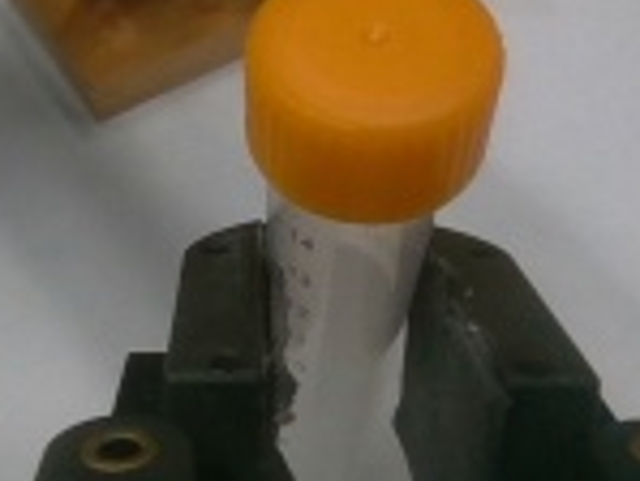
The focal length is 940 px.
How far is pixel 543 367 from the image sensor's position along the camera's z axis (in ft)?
0.25

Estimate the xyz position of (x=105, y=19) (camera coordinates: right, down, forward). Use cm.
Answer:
(-6.4, -6.5, 27.1)

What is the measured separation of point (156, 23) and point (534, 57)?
0.11 m

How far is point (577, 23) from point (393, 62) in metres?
0.25

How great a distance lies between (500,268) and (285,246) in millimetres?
22

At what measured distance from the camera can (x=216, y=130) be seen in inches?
10.49

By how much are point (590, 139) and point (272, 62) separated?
0.22 metres

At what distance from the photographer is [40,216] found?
247 millimetres

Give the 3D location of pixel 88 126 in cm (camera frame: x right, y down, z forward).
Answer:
(-6.8, -3.3, 26.6)

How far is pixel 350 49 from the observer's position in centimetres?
6.2

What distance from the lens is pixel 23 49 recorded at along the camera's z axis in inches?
11.20

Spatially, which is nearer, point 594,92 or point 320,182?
point 320,182

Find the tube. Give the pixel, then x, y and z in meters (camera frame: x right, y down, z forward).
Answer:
[350, 277], at (0.003, 0.003, 0.088)

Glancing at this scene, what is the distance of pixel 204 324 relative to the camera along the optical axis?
84 millimetres

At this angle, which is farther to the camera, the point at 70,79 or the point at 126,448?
the point at 70,79

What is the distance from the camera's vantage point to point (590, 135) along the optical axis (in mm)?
270

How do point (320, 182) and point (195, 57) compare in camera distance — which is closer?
point (320, 182)

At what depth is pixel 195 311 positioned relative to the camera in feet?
0.28
